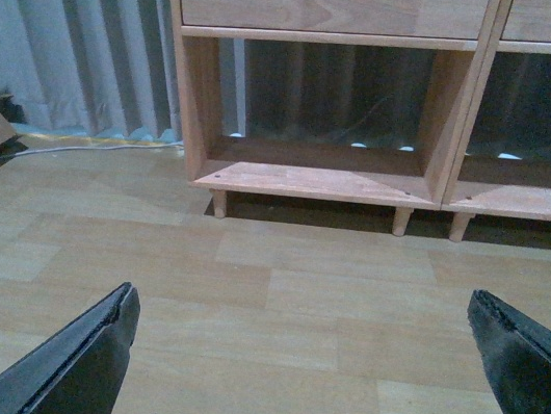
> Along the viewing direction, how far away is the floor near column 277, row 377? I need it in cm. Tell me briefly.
The floor near column 277, row 377 appears at a camera distance of 70.4 centimeters.
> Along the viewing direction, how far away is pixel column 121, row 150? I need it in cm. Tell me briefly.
Pixel column 121, row 150 appears at a camera distance of 139.4 centimeters.
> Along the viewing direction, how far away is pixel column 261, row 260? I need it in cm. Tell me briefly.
Pixel column 261, row 260 appears at a camera distance of 94.7 centimeters.
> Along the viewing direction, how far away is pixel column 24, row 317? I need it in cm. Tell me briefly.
Pixel column 24, row 317 appears at a camera distance of 78.1 centimeters.
